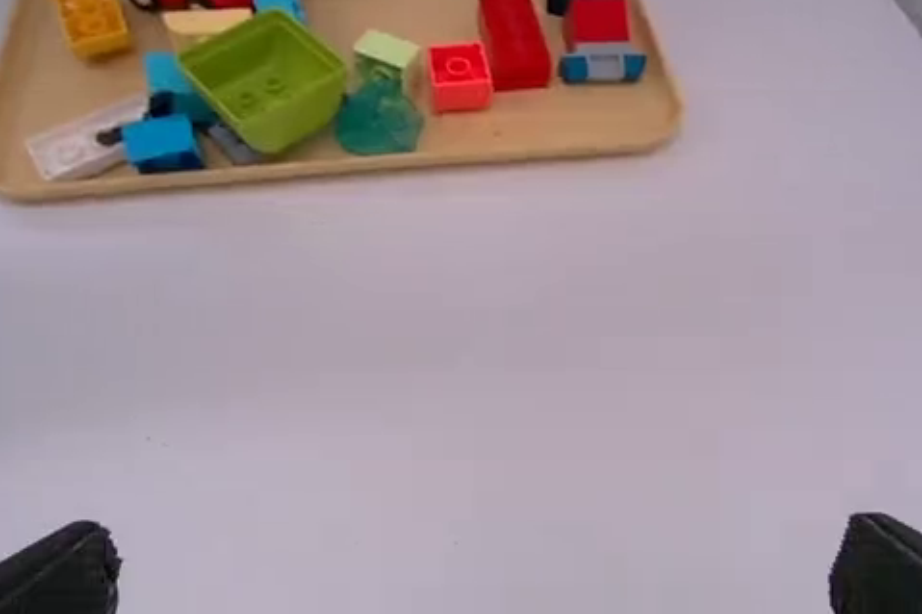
Question: Which side edge of the image is the yellow block @ x=91, y=14 not close to, left or right?
Answer: Right.

Question: Suppose a robot drags the yellow block @ x=91, y=14 a little to the right. Relative to the image, is that toward the centre or away from the centre?
Answer: Toward the centre.

